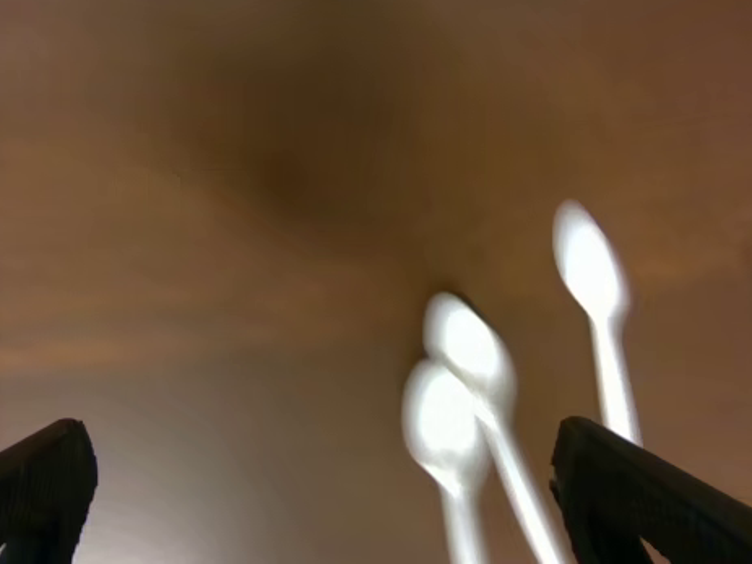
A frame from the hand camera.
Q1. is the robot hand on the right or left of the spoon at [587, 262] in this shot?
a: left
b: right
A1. a

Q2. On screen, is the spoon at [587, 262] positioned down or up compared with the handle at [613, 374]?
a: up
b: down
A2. a

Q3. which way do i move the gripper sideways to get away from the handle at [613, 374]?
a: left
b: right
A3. a

